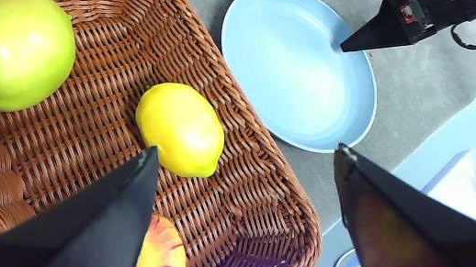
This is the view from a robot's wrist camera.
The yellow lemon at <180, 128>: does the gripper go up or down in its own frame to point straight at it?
Down.

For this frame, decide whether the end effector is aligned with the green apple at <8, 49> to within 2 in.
No.

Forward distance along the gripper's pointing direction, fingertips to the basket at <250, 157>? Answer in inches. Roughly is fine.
7 in.

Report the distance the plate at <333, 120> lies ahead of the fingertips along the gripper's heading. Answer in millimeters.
303 mm.

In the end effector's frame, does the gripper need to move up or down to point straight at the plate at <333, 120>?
Down.

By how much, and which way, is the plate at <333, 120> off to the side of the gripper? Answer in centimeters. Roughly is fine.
Right by 10 cm.

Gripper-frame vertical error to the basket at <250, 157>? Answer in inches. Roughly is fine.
Down by 4 in.

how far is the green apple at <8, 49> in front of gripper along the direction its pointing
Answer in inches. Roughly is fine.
5 in.

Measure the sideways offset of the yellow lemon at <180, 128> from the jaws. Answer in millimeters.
Left by 48 mm.

